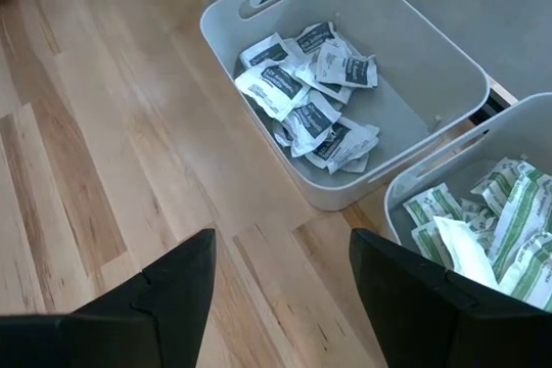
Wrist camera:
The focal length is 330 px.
To reach the narrow green-white strip sachet @ (x=432, y=203), does the narrow green-and-white sachet @ (x=538, y=200) need to go left or right, judging by the image? Answer: Left
Would the fingertips end up beyond the narrow green-white strip sachet @ (x=432, y=203) if the gripper moved forward exactly 0.2 metres? Write 1 for yes and 0 for no. Answer: 1
Determine whether a 0.047 metres forward translation of the gripper leaves the fingertips short of the point level with the narrow green-and-white sachet @ (x=538, y=200). Write 1 for yes and 0 for no. Answer: 1
